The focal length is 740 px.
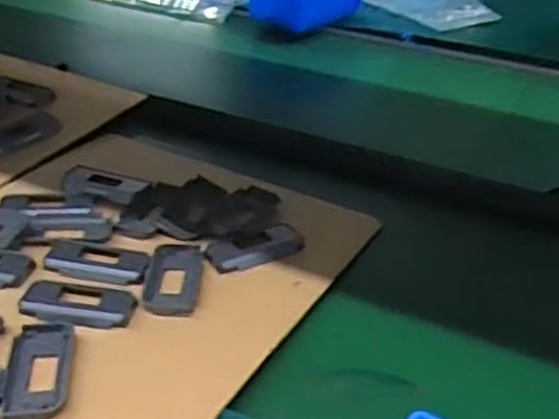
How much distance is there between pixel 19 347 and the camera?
45.4 cm

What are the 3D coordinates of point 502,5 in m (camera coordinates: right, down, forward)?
(0.309, -0.284, 1.026)

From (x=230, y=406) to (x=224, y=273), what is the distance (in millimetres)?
122

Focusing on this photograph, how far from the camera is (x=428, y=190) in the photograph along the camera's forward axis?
26.11 inches

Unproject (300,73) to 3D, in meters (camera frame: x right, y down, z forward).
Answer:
(0.027, -0.181, 0.983)

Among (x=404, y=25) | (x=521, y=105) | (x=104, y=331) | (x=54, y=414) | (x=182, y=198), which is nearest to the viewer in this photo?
(x=54, y=414)

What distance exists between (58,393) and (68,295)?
0.085 metres

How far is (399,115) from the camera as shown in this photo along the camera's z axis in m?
0.946

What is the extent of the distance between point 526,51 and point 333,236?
58.1 centimetres

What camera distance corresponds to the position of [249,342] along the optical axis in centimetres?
47.5

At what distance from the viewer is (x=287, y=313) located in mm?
503

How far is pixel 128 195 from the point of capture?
0.608m

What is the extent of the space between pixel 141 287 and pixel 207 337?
0.216 feet

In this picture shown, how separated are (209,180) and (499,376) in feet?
0.920

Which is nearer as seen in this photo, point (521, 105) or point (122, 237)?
point (122, 237)

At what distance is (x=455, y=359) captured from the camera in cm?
48.8

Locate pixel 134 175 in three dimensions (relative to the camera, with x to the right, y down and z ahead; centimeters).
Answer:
(-12.5, -2.9, 63.6)

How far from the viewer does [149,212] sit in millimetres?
588

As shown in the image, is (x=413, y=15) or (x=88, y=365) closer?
(x=88, y=365)

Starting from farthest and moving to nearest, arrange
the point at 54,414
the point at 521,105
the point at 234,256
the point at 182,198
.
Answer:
the point at 521,105 → the point at 182,198 → the point at 234,256 → the point at 54,414

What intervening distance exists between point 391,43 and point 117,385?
642mm

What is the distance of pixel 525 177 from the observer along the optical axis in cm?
88.2

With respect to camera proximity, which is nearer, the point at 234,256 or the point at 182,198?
the point at 234,256
